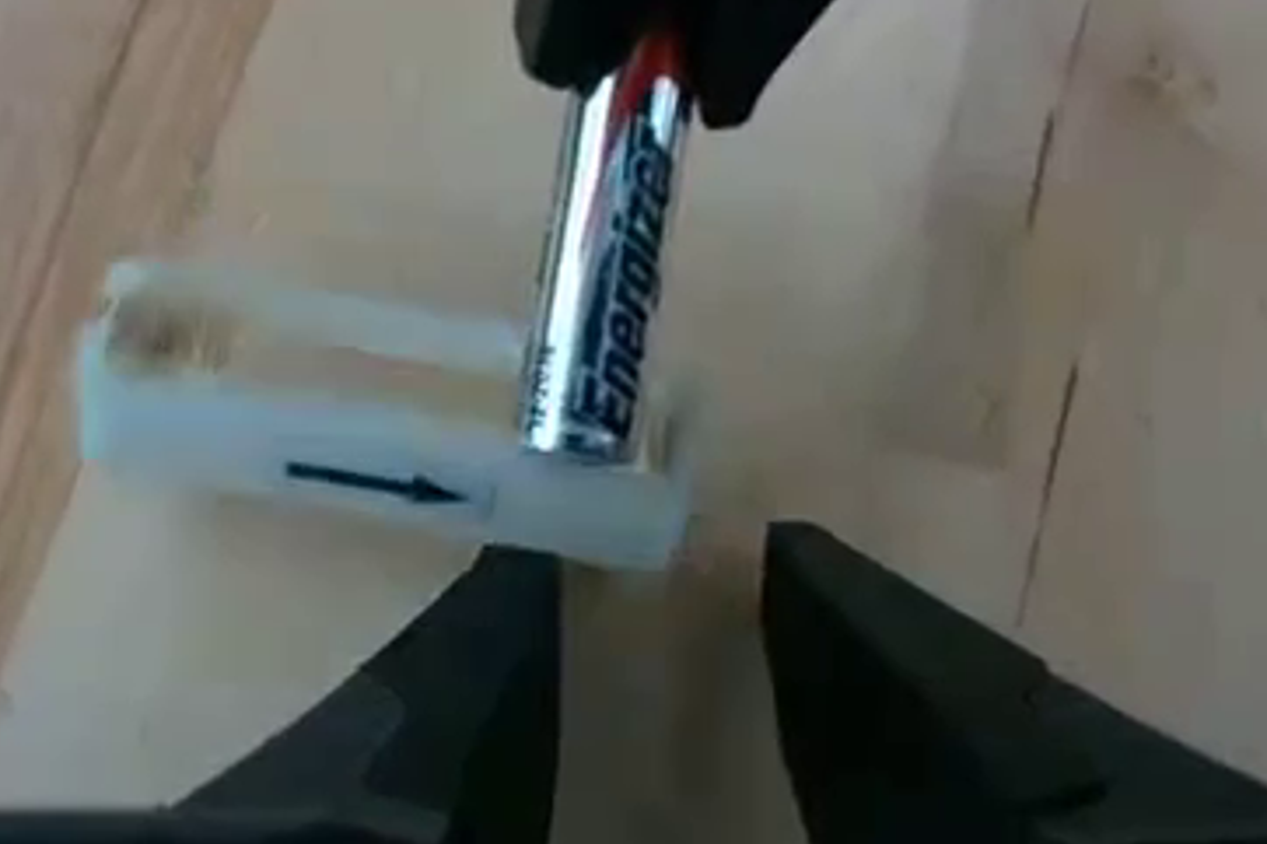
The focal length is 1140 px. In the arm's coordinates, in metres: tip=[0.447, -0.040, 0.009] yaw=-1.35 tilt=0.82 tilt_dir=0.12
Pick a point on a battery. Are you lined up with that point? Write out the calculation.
Battery: pixel (607, 257)
Going straight down, the gripper lands at: (662, 575)
Gap right in the image: about -0.010 m
Gap up in the image: about 0.016 m
Image right, in the arm's axes = (cos(yaw), sin(yaw)) = (cos(-1.35), sin(-1.35)) = (0.219, -0.976)
Image up, in the arm's axes = (-sin(yaw), cos(yaw)) = (0.976, 0.219)
Move = gap right * image right + gap up * image up = -0.010 * (0.219, -0.976) + 0.016 * (0.976, 0.219) = (0.013, 0.013) m
New position = tip + move = (0.447, -0.040) + (0.013, 0.013) = (0.460, -0.027) m
Distance to move = sqrt(0.013^2 + 0.013^2) = 0.018 m
Lined up (within 0.02 m)? 0.018 < 0.02, so yes
